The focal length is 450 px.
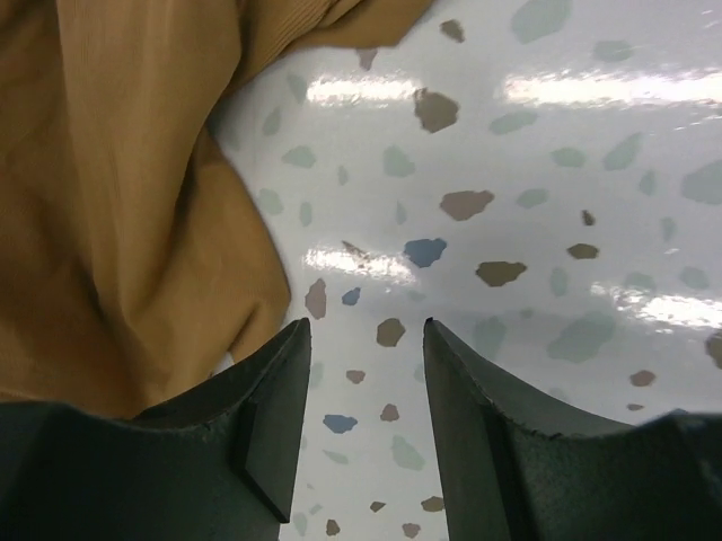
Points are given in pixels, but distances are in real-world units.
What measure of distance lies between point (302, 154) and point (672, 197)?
0.476 ft

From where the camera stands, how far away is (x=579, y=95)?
0.15 meters

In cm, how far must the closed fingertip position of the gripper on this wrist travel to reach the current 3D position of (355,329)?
6.2

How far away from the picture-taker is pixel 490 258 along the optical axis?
178 millimetres

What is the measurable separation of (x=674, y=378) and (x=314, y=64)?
0.19m

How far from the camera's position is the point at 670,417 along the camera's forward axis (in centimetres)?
3.3

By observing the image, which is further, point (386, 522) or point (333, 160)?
point (386, 522)

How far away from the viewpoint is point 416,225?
18.7cm

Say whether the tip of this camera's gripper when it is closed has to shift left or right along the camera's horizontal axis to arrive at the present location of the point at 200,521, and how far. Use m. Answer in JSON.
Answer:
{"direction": "left", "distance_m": 0.022}

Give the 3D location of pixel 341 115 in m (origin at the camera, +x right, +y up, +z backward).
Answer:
(-0.012, 0.069, -0.188)

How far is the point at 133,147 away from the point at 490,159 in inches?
5.78

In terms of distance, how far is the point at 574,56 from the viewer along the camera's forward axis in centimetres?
15.0

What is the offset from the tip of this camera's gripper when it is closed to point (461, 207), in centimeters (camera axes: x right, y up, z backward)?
(3.8, 4.6, -2.8)

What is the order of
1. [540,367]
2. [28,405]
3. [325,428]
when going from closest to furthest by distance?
[28,405], [540,367], [325,428]

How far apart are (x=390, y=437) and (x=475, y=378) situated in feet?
0.46

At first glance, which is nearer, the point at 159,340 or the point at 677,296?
the point at 677,296

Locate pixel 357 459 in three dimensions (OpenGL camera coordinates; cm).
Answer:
(-0.7, -9.5, -23.0)

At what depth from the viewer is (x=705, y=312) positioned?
0.15 metres

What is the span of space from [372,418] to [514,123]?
0.15 meters

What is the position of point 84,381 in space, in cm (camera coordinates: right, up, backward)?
(-15.1, -5.5, -23.2)

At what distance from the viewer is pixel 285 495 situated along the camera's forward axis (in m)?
0.11

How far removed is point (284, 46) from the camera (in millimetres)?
178

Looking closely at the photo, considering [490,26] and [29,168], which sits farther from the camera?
[29,168]

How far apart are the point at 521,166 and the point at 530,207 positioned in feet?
0.05

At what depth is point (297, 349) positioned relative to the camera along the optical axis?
0.12 meters

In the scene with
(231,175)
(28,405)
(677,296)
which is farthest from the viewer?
(231,175)

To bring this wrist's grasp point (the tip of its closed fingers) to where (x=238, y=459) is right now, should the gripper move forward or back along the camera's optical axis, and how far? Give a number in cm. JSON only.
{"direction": "back", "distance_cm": 7.9}
